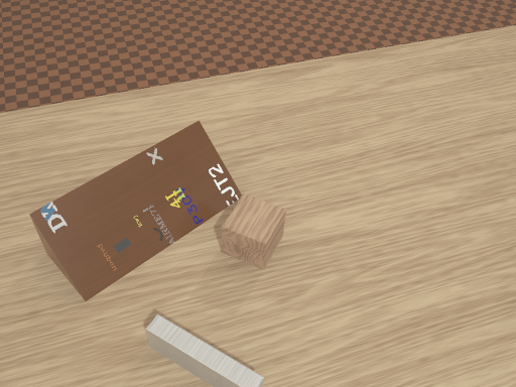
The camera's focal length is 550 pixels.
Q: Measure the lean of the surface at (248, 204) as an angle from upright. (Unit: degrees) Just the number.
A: 90
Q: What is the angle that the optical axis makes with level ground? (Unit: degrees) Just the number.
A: 49
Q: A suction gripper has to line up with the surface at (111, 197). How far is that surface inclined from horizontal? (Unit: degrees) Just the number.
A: 41
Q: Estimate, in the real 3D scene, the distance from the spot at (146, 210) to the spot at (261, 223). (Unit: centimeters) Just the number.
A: 9.6
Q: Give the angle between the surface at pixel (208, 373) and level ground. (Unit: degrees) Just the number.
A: 89
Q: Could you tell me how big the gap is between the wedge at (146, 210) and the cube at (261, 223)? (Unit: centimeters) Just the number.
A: 2.0
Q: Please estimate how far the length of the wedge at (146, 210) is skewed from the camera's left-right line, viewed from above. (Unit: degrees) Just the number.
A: 43
